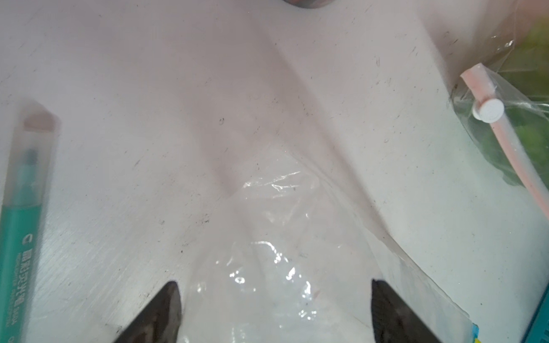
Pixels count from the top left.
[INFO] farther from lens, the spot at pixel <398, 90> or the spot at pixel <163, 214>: The spot at pixel <398, 90>
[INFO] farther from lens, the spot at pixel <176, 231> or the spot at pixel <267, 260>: The spot at pixel <267, 260>
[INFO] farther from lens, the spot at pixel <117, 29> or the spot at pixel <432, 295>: The spot at pixel <432, 295>
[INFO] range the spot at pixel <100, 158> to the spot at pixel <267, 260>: 124 millimetres
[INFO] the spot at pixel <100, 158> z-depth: 156 millimetres
